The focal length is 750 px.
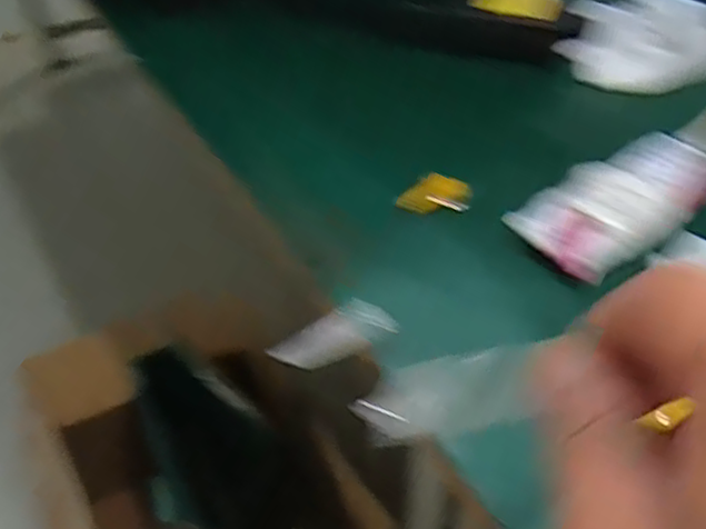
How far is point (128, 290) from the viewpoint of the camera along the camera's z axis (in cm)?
169.0

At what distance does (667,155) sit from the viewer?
47.0 centimetres

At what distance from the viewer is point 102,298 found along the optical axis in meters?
1.672

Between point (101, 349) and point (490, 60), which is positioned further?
point (101, 349)

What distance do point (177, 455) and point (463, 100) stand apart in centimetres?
55.8

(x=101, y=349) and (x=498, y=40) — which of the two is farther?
(x=101, y=349)

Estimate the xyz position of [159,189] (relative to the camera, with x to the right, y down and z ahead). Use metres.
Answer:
(-0.438, -0.169, 1.670)

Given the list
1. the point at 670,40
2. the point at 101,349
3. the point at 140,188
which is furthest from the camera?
the point at 140,188

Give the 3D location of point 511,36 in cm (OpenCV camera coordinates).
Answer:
(14.0, -20.3, 67.1)

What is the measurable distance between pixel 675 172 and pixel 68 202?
1.388m

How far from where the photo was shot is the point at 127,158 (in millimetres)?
1621

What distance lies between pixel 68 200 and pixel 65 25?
1.697 ft

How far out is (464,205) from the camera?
1.622 feet

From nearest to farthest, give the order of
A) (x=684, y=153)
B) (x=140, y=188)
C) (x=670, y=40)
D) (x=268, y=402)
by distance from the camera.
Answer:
(x=684, y=153) < (x=670, y=40) < (x=268, y=402) < (x=140, y=188)

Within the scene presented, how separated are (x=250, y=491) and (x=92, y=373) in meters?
0.701

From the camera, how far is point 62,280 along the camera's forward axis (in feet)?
5.305

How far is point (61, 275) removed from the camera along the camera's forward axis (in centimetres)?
161.3

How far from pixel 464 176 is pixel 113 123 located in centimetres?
112.6

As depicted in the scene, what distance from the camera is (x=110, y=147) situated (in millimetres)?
1605

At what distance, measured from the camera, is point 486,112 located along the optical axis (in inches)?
26.79

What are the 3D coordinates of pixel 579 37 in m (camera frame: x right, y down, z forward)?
(0.174, -0.175, 0.586)

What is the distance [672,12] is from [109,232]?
4.335 feet

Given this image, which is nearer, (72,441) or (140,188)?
(72,441)
